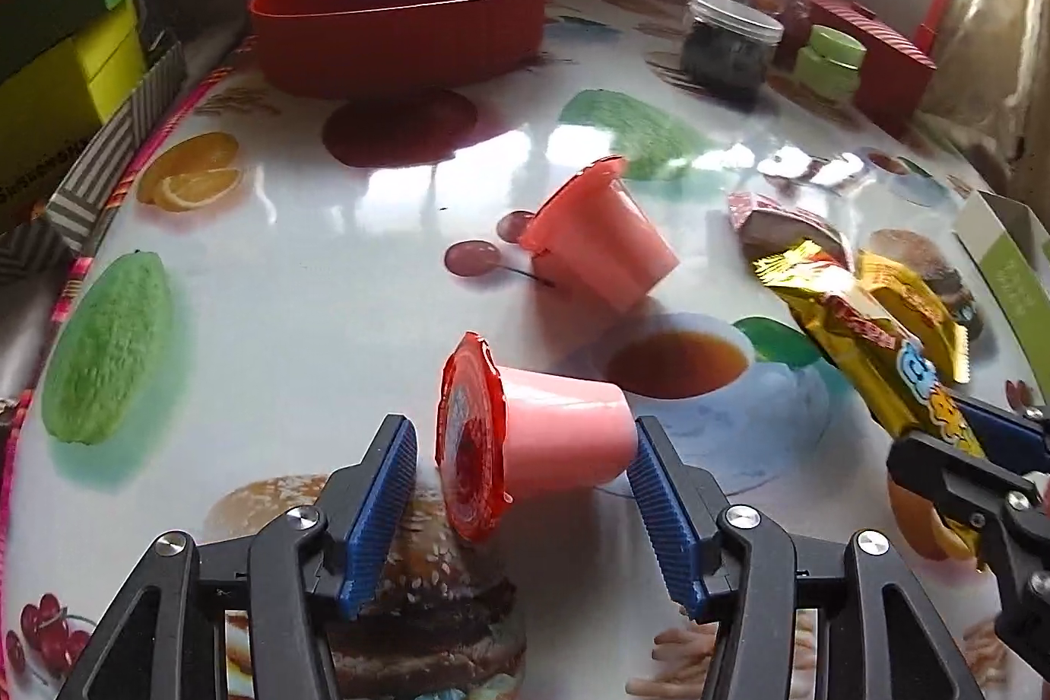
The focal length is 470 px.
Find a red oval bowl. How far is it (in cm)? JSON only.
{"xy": [382, 25], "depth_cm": 20.5}
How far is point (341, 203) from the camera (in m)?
0.19
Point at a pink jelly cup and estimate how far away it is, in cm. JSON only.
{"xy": [513, 434], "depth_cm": 9.3}
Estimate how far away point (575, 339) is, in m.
0.15
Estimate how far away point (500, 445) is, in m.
0.09
